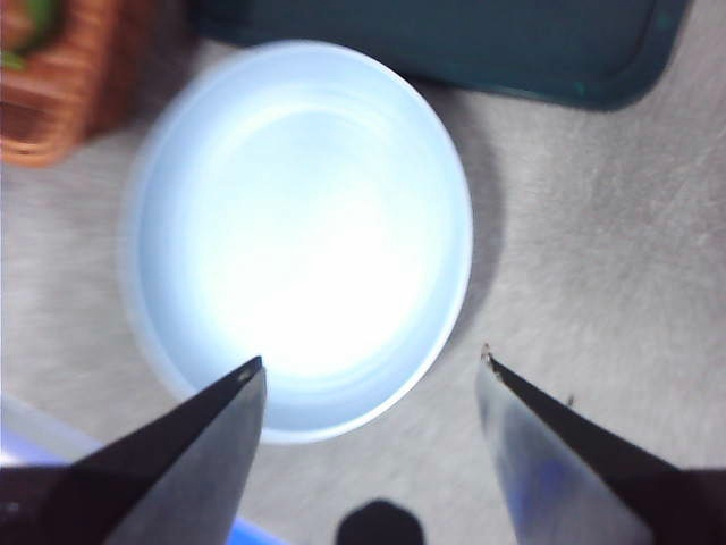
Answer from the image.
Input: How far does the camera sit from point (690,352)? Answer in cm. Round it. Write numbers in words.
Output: Twenty-two centimetres.
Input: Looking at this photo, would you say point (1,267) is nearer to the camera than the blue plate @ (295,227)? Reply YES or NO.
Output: NO.
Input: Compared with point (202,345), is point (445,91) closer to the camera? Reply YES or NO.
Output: YES.
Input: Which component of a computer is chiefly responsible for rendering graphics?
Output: The graphics processing unit (GPU)
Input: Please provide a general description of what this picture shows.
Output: The picture shows a round, pale blue dish on a mottled grey surface, with a dark tray and part of a brown container holding something green at the top, and two gripper fingers at the bottom.
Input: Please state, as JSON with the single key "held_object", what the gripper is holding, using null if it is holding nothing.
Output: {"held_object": null}
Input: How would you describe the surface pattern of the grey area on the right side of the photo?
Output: The grey surface has a mottled, uneven appearance with lighter and darker patches.
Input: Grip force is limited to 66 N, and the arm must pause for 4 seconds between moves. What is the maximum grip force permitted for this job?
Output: The maximum grip force permitted is 66 N.
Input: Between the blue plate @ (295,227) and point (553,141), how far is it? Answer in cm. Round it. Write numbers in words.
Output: Fourteen centimetres.
